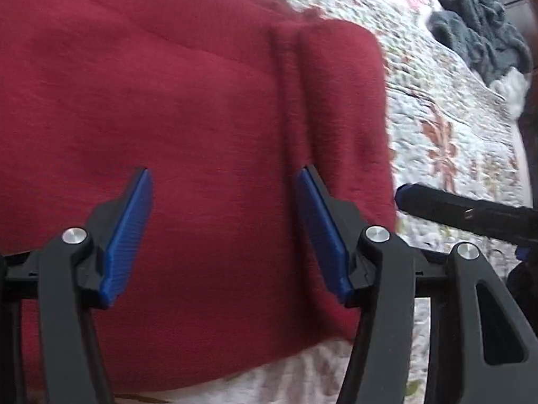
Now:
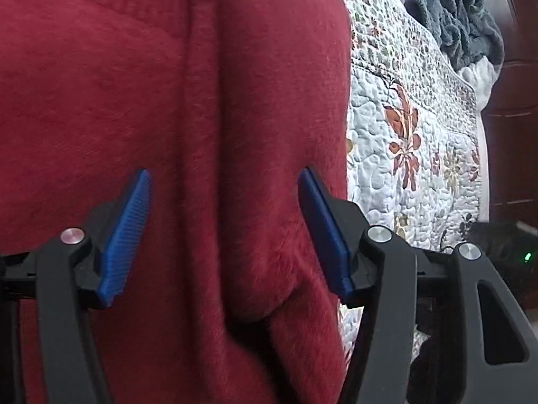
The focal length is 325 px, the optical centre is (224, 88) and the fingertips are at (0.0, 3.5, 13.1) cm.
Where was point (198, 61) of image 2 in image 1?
[288, 91]
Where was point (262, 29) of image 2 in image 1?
[327, 68]
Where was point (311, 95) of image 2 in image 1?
[363, 116]
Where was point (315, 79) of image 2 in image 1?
[365, 104]
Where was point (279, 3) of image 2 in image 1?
[335, 49]
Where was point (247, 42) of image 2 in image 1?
[318, 78]
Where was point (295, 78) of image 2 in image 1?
[352, 103]
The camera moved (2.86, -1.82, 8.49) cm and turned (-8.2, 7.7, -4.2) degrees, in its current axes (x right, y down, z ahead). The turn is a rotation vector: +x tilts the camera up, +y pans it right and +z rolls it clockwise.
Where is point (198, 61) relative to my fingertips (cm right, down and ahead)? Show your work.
In image 1: (288, 91)
Lens distortion: small
Without the rotation = (288, 91) rotated by (8.2, -7.7, 4.2) degrees = (245, 48)
Disparity in x = 245 − 198 = 47 px
Pixels from centre = 245 − 224 = 21 px
Depth = (focal length × move right − pixels from centre × move ahead) / disparity = (325 × 2.86 − 21 × 8.49) / 47 = (929.5 − 178.29) / 47 = 751.21 / 47 = 16.0 cm
Right of the camera = (x − centre x) × depth / focal length = (198 − 224) × 16.0 / 325 = -1.3 cm
Down from the camera = (y − centre y) × depth / focal length = (61 − 88) × 16.0 / 325 = -1.3 cm
From the fingertips = (right, down, depth) − fingertips = (-1.3, -1.3, 16.0) − (0.0, 3.5, 13.1) = (-1.3, -4.8, 2.9) cm
Between the fingers? no
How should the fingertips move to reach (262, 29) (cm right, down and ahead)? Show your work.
In image 1: (327, 68)
Lens distortion: too large to triangulate
Depth by eye ≈ 15.1 cm
Right of the camera = (x − centre x) × depth / focal length = (262 − 224) × 15.1 / 325 = 1.8 cm
Down from the camera = (y − centre y) × depth / focal length = (29 − 88) × 15.1 / 325 = -2.7 cm
From the fingertips = (right, down, depth) − fingertips = (1.8, -2.7, 15.1) − (0.0, 3.5, 13.1) = (1.8, -6.2, 2.0) cm
Between the fingers? no
